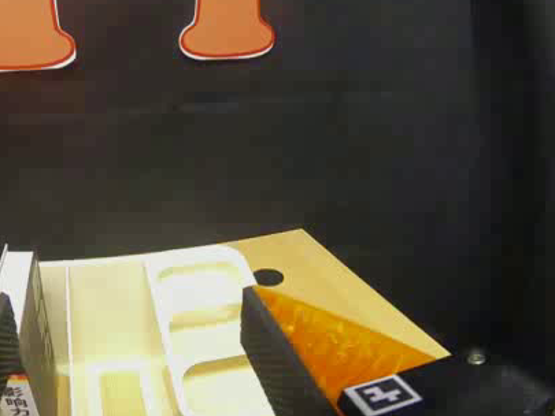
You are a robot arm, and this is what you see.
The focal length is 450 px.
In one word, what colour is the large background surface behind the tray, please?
Black

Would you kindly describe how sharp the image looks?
Slightly soft and low-resolution.

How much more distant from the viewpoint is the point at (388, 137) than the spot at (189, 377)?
Roughly 517 mm.

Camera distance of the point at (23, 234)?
Roughly 628 mm.

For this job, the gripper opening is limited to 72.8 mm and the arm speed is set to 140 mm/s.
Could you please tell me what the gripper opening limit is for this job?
The gripper opening is limited to 72.8 mm.

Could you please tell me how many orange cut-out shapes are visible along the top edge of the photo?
There are two orange shapes along the top edge.

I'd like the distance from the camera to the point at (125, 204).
Roughly 684 mm.

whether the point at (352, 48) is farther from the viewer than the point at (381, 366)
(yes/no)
Yes.

